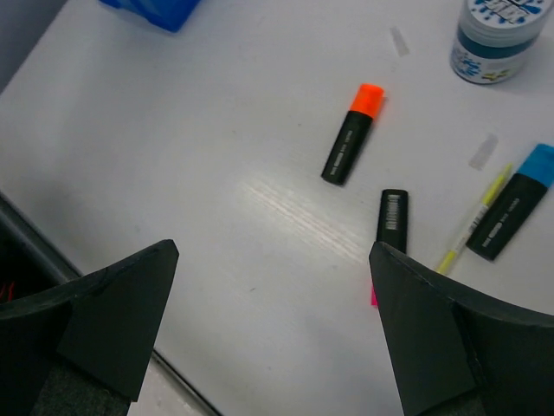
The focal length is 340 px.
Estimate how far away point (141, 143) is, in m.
0.43
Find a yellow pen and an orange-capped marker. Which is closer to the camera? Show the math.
Yellow pen: at (448, 259), depth ≈ 28.6 cm
Orange-capped marker: at (364, 108), depth ≈ 33.2 cm
Depths: 28.6 < 33.2
Closer to the camera: yellow pen
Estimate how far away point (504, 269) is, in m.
0.27
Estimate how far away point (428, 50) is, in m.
0.34
